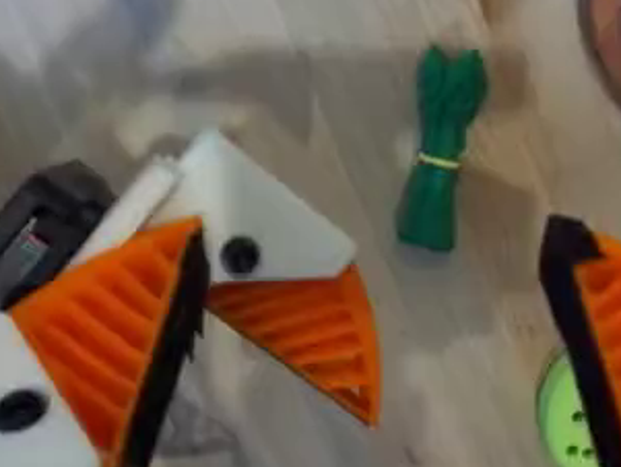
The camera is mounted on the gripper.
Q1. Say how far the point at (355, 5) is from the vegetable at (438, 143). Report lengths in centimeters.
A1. 7.8

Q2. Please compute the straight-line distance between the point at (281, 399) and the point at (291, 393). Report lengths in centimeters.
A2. 0.6

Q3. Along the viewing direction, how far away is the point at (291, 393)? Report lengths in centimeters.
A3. 40.0

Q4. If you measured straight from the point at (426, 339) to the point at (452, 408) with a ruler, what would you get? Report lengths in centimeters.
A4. 4.2

